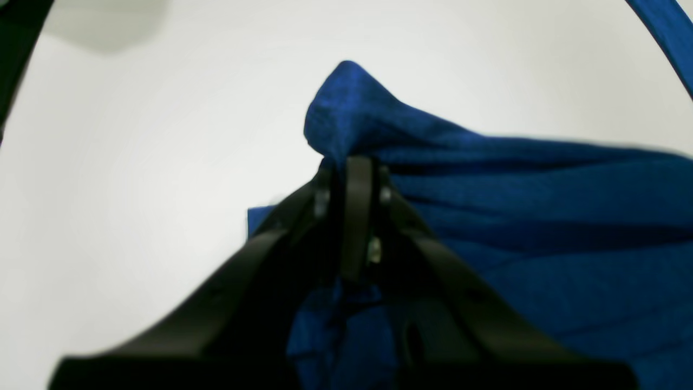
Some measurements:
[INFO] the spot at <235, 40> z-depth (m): 0.227
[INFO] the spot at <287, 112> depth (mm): 211
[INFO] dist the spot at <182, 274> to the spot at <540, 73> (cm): 30.7
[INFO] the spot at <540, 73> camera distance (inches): 9.7
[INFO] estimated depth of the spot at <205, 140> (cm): 19.8
